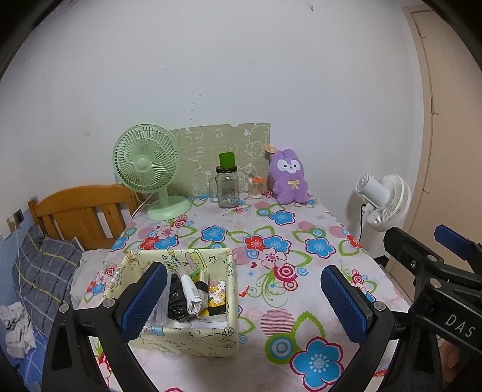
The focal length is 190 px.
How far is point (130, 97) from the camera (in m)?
0.536
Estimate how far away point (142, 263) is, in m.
0.298
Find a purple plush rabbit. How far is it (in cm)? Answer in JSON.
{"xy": [288, 176], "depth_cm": 64.6}
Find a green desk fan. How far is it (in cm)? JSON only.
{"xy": [148, 163], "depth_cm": 45.9}
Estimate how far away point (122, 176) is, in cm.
47.7
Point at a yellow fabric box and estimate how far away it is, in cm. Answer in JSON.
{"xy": [193, 335], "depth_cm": 16.8}
